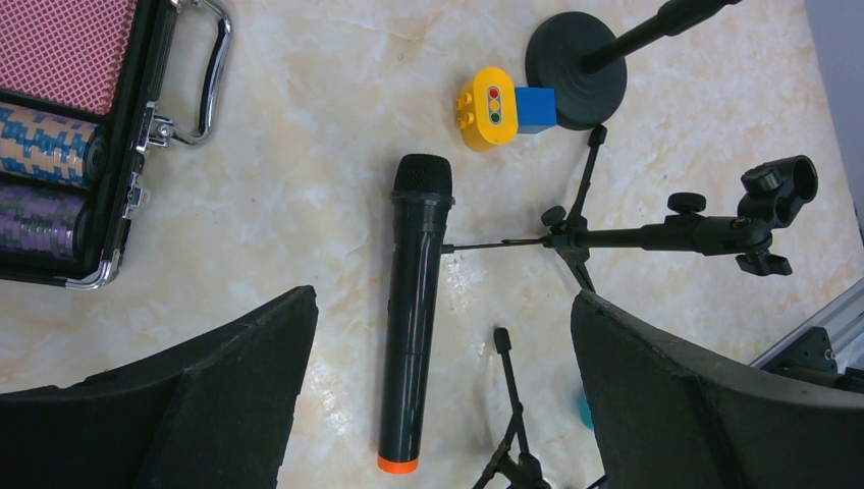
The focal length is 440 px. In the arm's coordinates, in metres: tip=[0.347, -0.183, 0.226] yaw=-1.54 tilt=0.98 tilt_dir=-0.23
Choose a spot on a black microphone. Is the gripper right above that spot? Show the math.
Black microphone: at (421, 198)
Spot straight below the gripper: (344, 283)
Offset right in the picture ≈ 0.046 m
Offset up in the picture ≈ 0.063 m
Picture right, in the arm's axes = (cos(yaw), sin(yaw)) = (cos(-1.54), sin(-1.54)) = (0.031, -1.000)
Picture up, in the arm's axes = (-sin(yaw), cos(yaw)) = (1.000, 0.031)
Move = offset right × picture right + offset up × picture up = 0.046 × (0.031, -1.000) + 0.063 × (1.000, 0.031) = (0.064, -0.044) m
Goal = tip + move = (0.347, -0.183) + (0.064, -0.044) = (0.411, -0.227) m
Length of the move = √(0.064² + (-0.044)²) = 0.078 m
Lined up (within 0.02 m)? 0.078 ≥ 0.02, so no
